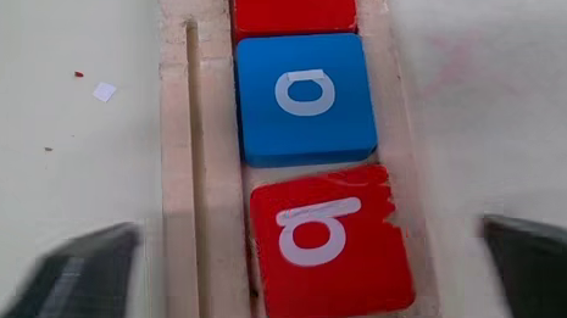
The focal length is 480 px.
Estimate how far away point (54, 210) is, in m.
0.114
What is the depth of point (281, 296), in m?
0.100
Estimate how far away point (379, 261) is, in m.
0.101
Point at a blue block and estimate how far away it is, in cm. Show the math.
Location: (303, 85)
Opposite edges: (240, 104), (370, 95)
Apparent size = sqrt((370 - 240)^2 + (104 - 95)^2) = 130 px
True size ≈ 3.1 cm
Depth = focal length * true size / apparent size = 480 * 3.1 / 130 = 11.4 cm
